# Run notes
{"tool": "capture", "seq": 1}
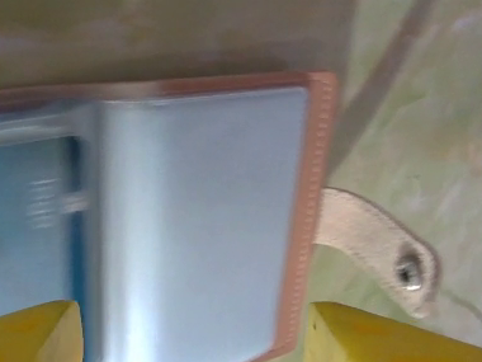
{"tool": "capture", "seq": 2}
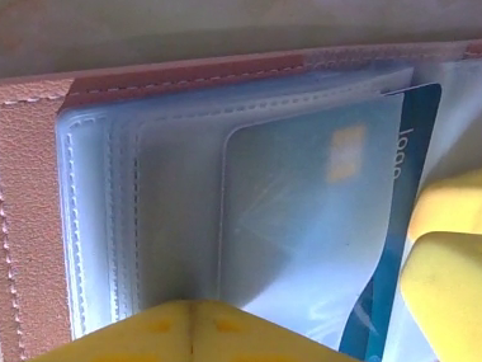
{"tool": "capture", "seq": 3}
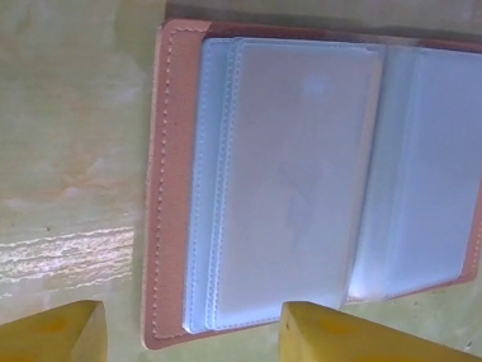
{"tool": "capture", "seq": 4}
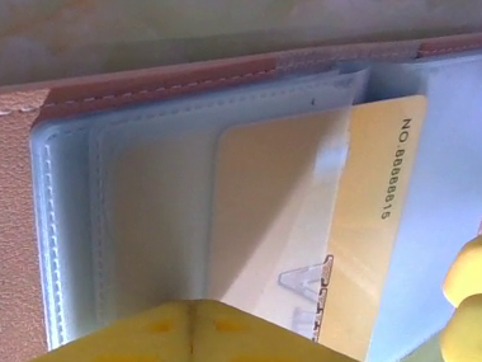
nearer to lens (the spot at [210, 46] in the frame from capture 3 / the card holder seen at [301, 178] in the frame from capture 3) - the spot at [210, 46] in the frame from capture 3
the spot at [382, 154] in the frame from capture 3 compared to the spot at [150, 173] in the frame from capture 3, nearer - the spot at [150, 173] in the frame from capture 3
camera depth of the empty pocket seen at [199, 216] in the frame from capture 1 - 13.5 cm
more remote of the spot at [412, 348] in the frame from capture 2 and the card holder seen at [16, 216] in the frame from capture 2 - the spot at [412, 348] in the frame from capture 2
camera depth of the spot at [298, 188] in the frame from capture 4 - 10.2 cm
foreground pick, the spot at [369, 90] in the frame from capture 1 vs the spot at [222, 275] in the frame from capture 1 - the spot at [222, 275] in the frame from capture 1
